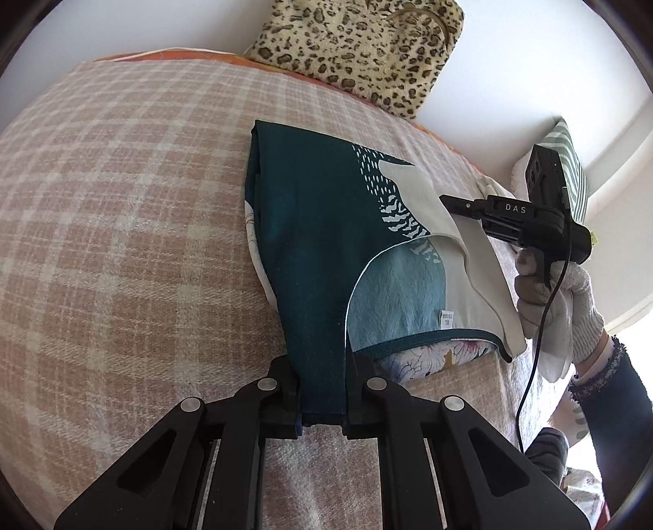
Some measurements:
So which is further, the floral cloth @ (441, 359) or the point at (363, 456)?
floral cloth @ (441, 359)
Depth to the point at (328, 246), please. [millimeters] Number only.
140
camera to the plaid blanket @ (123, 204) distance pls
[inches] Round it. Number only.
5
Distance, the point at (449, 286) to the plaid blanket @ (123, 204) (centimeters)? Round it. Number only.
23
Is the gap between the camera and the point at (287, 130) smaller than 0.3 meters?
yes
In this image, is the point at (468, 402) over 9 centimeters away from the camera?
yes
